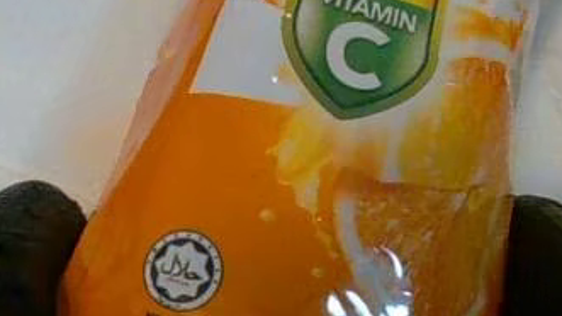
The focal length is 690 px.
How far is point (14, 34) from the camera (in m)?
0.131
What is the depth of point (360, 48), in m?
0.075
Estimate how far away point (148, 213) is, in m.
0.075
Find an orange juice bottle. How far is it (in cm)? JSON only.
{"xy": [282, 284], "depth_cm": 7.0}
